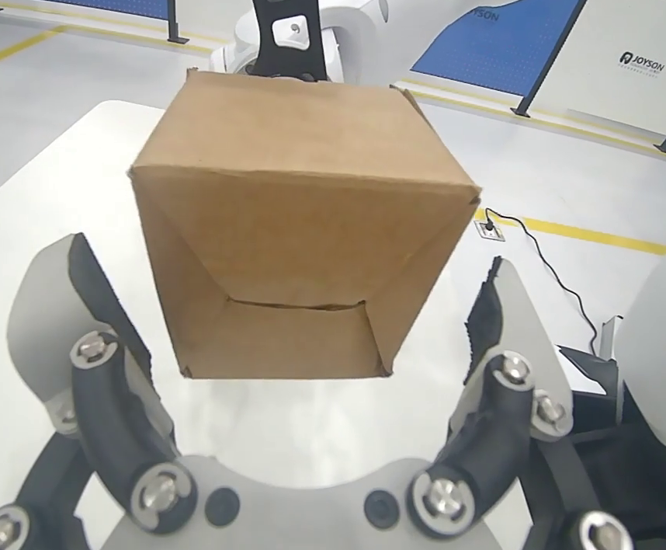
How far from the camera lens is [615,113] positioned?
3.187 m

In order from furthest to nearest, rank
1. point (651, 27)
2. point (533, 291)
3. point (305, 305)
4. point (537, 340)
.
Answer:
1. point (651, 27)
2. point (533, 291)
3. point (305, 305)
4. point (537, 340)

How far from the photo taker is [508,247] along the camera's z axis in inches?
68.41

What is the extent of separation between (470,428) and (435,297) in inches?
16.92

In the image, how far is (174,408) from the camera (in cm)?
30.7

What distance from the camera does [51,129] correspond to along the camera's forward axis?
5.034 ft

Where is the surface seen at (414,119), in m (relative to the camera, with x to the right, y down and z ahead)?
(0.026, -0.050, 0.118)

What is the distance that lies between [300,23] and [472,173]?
2.183 metres

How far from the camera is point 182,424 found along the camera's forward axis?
0.300 metres

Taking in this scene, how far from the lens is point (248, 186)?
0.087 m

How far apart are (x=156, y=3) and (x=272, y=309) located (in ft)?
10.982

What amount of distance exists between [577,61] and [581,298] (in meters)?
2.382

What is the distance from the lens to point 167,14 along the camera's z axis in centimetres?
251.2

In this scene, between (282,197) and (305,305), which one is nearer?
(282,197)

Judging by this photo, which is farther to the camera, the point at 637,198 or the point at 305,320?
the point at 637,198

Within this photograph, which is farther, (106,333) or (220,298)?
(220,298)

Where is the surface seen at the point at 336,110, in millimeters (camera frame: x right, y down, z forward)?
(1, -52, 114)

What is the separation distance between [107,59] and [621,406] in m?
2.962

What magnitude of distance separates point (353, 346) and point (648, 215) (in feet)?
9.481

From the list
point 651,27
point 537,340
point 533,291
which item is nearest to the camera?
point 537,340

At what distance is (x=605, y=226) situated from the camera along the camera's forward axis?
2.060 metres

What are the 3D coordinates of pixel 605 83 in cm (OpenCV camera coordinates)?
(225.0, -156.9, 299.5)

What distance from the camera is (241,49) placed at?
24.2 cm
